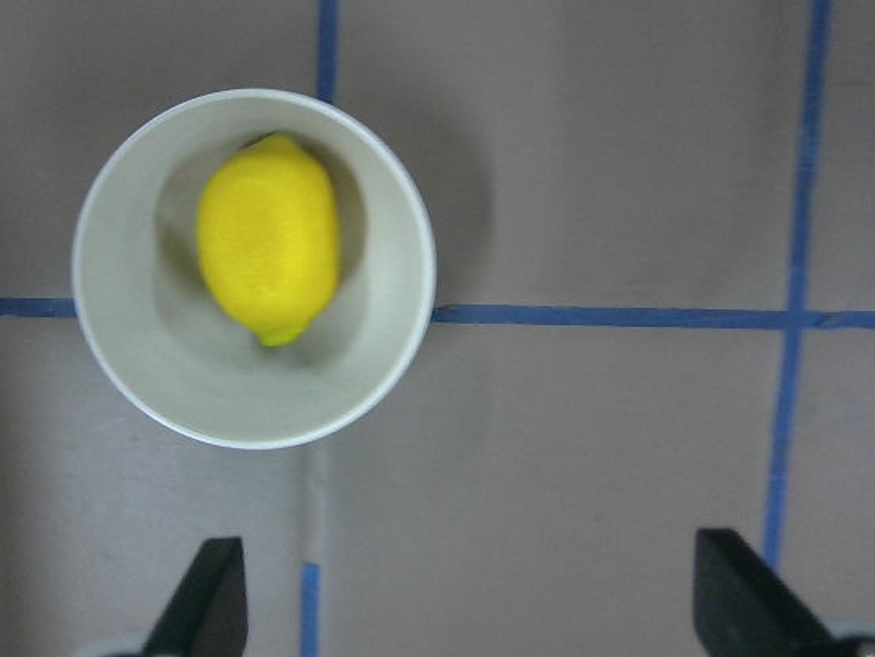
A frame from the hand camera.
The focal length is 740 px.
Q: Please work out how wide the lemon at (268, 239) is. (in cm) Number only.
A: 7.6
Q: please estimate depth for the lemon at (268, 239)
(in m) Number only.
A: 0.325
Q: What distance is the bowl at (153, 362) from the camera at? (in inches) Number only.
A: 13.5
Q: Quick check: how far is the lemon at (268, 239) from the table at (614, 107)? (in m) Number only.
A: 0.184
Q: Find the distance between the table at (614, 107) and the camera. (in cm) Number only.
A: 37.0
